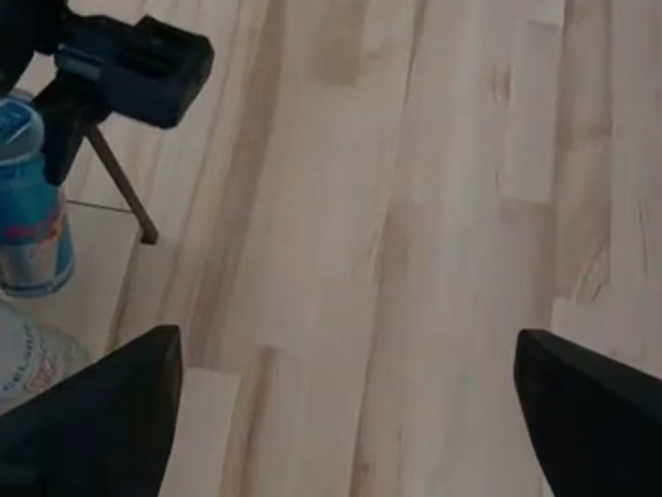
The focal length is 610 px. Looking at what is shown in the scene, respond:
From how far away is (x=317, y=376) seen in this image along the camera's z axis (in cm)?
46.3

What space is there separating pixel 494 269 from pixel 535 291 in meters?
0.037

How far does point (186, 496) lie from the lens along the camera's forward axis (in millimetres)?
428

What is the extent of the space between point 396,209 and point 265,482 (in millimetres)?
240

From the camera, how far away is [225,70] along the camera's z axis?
549 mm

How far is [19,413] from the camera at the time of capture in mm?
68

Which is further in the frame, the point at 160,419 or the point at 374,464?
the point at 374,464

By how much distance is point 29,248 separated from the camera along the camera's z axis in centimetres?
34.2

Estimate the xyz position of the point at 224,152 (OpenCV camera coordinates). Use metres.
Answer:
(-0.092, -0.082, 0.521)

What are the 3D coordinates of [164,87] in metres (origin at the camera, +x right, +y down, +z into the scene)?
(-0.068, -0.066, 0.245)

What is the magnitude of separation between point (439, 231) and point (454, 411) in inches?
5.72

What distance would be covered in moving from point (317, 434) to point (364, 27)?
36.9 centimetres

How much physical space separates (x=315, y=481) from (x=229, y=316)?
14.0 centimetres

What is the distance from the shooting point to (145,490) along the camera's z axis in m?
0.084

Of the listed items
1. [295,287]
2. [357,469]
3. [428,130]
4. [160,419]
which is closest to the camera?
[160,419]

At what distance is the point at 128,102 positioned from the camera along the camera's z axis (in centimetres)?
24.8

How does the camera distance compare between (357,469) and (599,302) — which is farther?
(599,302)

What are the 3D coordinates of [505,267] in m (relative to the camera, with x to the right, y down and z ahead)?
(0.142, 0.015, 0.501)

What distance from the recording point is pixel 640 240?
20.30 inches

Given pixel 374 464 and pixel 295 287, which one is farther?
pixel 295 287

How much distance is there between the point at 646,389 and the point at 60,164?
283 mm

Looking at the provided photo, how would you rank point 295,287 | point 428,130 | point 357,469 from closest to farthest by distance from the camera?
point 357,469
point 295,287
point 428,130

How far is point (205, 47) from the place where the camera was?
0.878 ft
